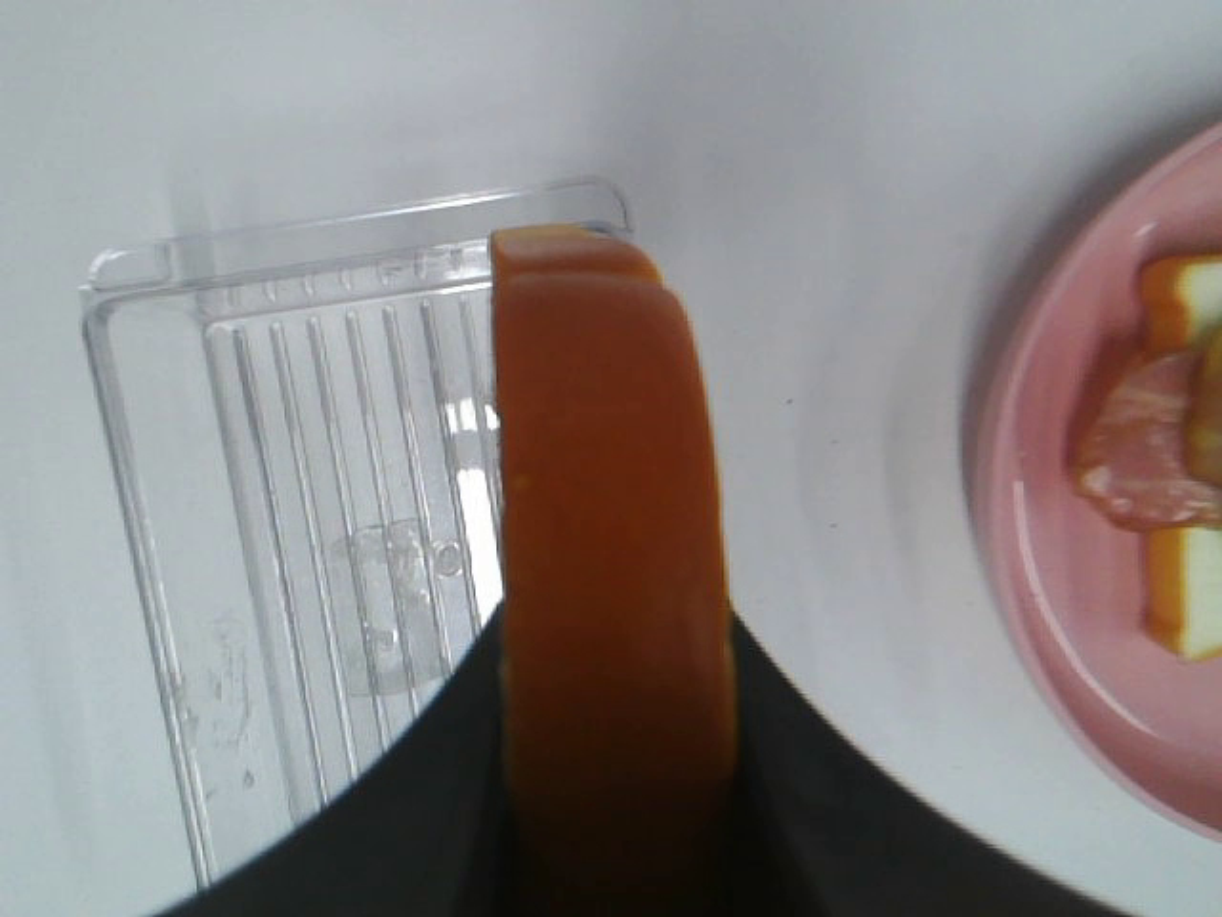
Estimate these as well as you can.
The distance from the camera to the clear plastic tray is 28 cm.
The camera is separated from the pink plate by 28 cm.
